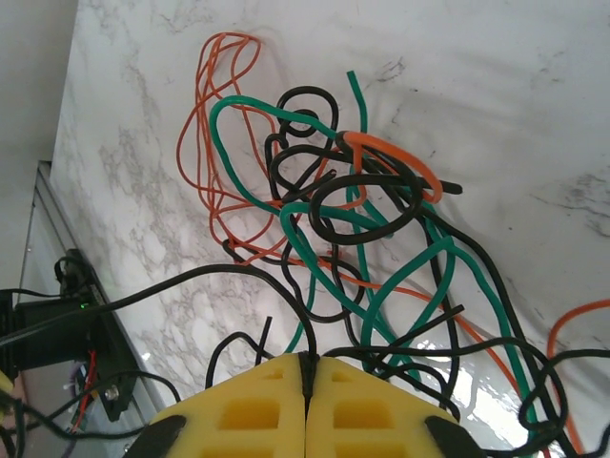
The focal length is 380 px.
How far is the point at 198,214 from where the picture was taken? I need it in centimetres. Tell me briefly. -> The point at 198,214 sits 25.6 centimetres from the camera.
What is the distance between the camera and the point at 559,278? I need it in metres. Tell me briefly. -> The point at 559,278 appears at a camera distance of 0.116 metres.
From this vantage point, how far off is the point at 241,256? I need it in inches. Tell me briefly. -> The camera is separated from the point at 241,256 by 8.8 inches.
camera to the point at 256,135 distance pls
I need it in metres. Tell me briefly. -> The point at 256,135 lies at roughly 0.215 metres from the camera.
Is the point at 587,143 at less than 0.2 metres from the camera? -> Yes.
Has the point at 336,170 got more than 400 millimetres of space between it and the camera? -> No.
